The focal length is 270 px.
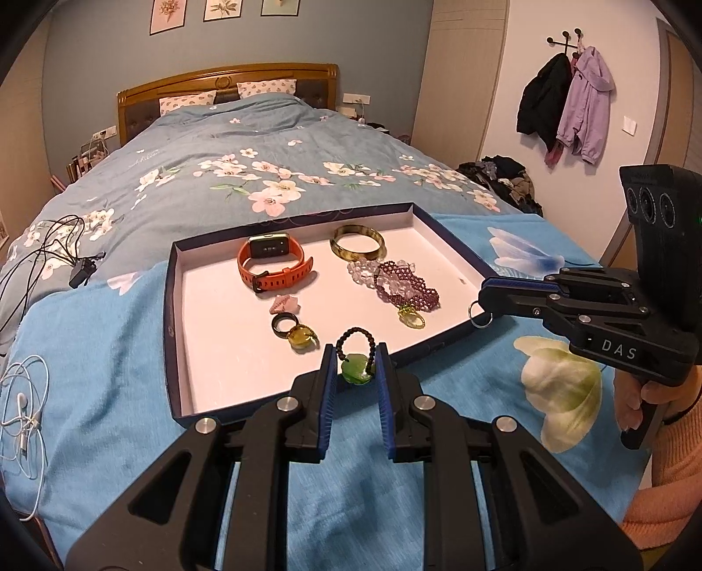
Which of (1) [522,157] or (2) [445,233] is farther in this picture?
(1) [522,157]

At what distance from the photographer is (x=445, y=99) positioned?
1.85 metres

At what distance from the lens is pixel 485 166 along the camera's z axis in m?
1.48

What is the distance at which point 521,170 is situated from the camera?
4.527 ft

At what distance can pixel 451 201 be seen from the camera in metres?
0.67

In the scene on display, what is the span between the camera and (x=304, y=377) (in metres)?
0.10

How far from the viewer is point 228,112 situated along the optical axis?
1341 millimetres

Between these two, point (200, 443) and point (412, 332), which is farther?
point (412, 332)

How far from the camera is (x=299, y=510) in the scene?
0.11 m

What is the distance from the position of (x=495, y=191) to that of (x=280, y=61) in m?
1.85

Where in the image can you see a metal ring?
(480,312)

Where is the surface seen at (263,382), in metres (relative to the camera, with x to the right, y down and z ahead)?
(-0.063, 0.069, 0.172)

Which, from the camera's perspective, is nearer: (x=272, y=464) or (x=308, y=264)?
(x=272, y=464)

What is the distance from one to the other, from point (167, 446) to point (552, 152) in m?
1.88

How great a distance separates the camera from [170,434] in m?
0.13

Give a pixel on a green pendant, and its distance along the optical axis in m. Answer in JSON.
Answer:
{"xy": [354, 370], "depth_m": 0.124}

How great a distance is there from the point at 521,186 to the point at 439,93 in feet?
4.04

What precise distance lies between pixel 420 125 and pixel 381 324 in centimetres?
264.3

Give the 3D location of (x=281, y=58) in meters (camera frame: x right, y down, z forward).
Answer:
(-0.570, -1.749, 1.500)
